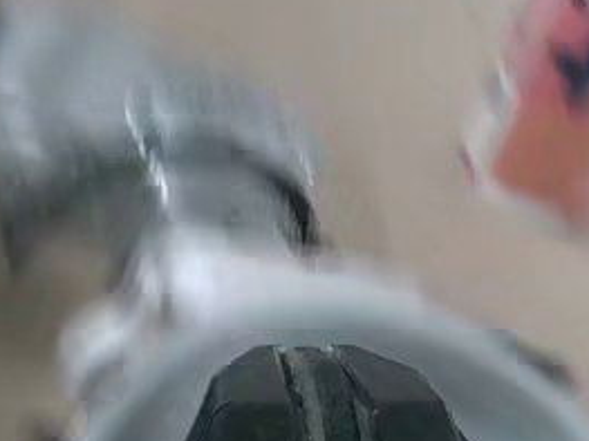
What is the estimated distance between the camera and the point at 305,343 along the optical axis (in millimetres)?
107

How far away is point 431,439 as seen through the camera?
69 millimetres

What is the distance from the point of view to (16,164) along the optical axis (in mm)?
228

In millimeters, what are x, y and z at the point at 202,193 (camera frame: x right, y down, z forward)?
(-24, -7, 228)

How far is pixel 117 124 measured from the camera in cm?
22.8

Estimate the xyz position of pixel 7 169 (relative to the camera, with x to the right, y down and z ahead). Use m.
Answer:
(-0.075, -0.013, 0.228)

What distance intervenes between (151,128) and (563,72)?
189mm

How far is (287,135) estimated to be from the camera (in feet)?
0.820

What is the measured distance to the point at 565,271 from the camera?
378 mm

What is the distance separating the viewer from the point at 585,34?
341mm

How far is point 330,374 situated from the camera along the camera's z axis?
7.8 cm

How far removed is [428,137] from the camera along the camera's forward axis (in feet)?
1.415

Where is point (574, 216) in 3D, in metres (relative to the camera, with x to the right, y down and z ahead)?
(0.125, -0.001, 0.406)

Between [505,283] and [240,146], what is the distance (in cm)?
16.9
